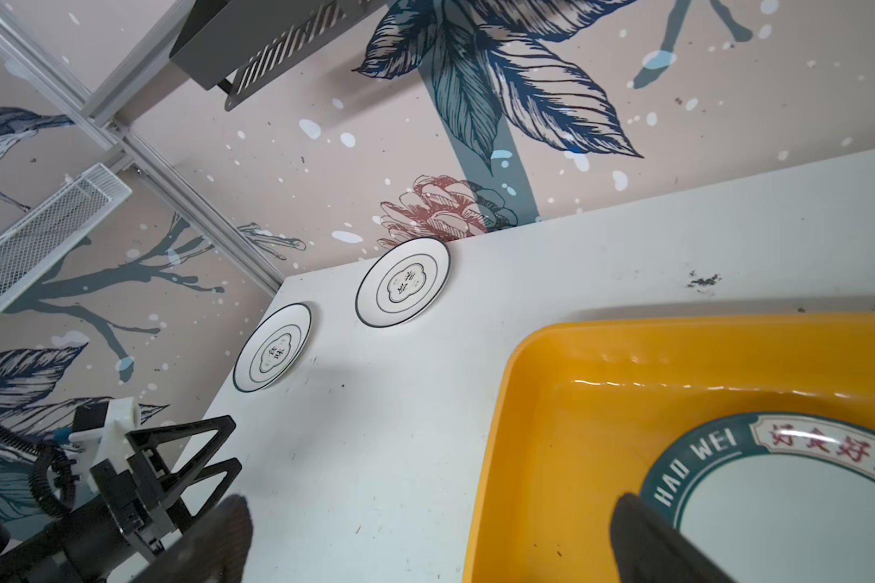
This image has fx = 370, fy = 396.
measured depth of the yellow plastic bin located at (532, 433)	35cm
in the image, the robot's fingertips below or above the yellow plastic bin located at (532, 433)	below
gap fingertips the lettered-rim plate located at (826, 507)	26cm
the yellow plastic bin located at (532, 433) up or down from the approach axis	down
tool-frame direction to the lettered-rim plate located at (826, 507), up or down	down
